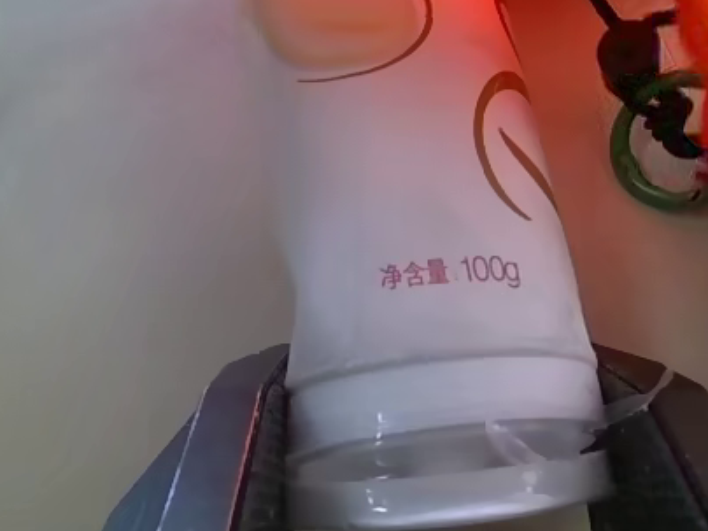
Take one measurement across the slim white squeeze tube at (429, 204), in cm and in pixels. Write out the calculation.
Real span ≈ 3.5 cm
Edge pixels: (283, 221), (550, 191)
Apparent span = √((550 - 283)² + (221 - 191)²) = 269 px
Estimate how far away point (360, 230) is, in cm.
8.3
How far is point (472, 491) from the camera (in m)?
0.070
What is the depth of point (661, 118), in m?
0.114
